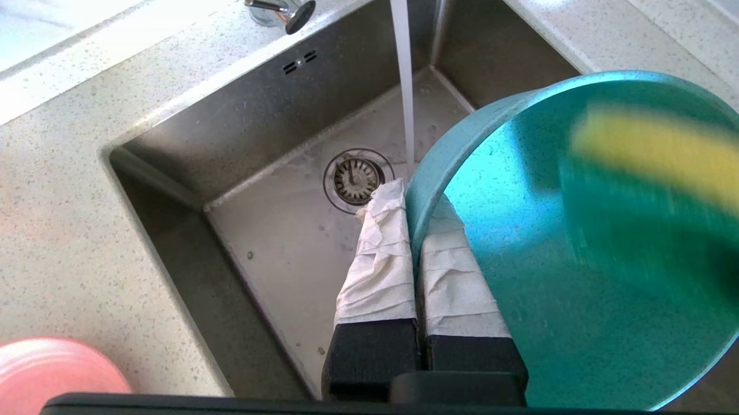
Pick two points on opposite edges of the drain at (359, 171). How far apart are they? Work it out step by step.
Actual size ≈ 11.3 cm
Opposite edges: (329, 199), (379, 154)
Size in pixels = sqrt((379 - 329)^2 + (199 - 154)^2) = 67 px
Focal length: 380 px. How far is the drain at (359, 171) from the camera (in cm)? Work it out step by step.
Distance = focal length * actual size / size in pixels = 380 * 11.3 / 67 = 64.1 cm
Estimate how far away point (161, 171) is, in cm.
48.5
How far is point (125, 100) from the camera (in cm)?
41.7
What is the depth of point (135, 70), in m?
0.428
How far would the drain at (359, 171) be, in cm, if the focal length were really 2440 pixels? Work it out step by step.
Distance = focal length * actual size / size in pixels = 2440 * 11.3 / 67 = 411.5 cm
